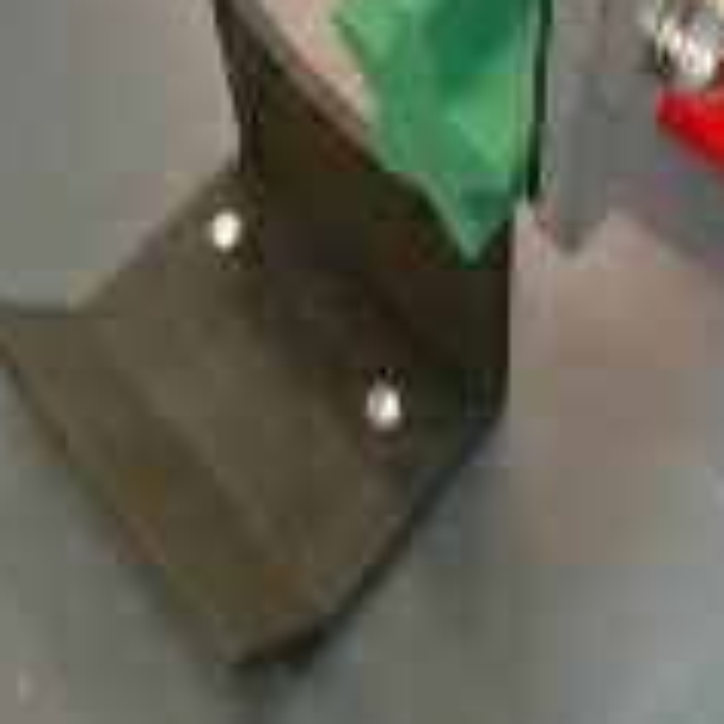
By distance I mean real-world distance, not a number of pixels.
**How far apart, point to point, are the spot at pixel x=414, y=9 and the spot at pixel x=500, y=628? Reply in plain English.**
Approximately 175 mm.

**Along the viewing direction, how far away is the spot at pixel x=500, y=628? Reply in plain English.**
Maybe 271 mm.

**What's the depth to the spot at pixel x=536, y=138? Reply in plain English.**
About 124 mm.

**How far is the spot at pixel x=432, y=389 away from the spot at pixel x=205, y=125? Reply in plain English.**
126 mm or so.

